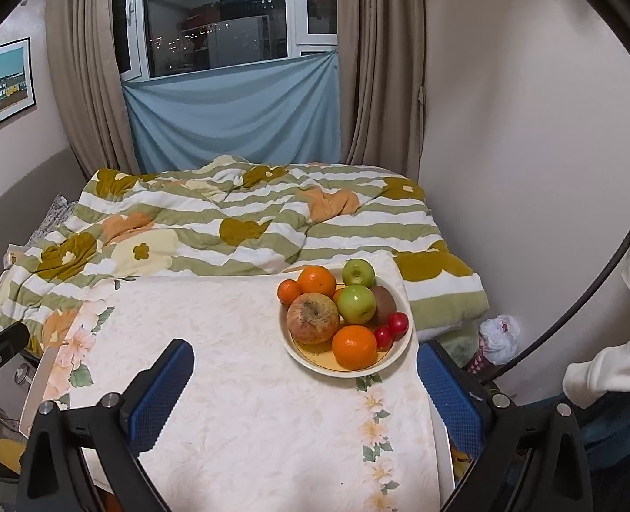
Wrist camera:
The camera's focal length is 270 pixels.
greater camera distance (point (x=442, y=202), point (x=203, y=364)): Point (x=442, y=202).
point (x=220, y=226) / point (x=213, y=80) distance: 40in.
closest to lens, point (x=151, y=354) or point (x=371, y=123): Point (x=151, y=354).
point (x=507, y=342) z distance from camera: 24in.
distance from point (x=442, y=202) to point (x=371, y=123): 22in.
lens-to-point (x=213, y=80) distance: 48in.
